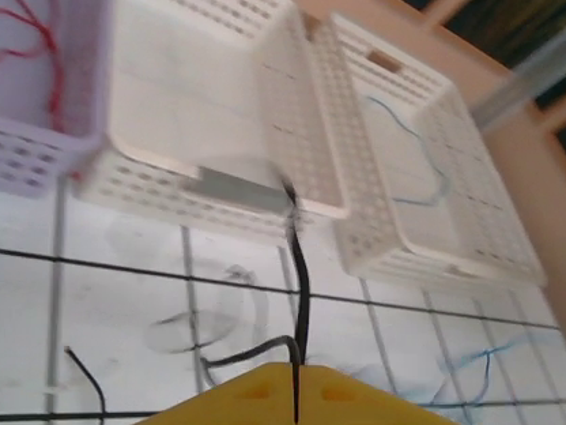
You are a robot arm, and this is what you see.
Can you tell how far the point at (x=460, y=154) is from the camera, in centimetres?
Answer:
75.3 cm.
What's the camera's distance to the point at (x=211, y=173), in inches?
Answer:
14.5 in.
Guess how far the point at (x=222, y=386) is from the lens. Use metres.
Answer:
0.083 m.
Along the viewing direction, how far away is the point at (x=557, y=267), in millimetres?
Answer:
842 mm.
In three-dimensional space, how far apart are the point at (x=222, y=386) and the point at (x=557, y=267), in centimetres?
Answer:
88.0 cm.
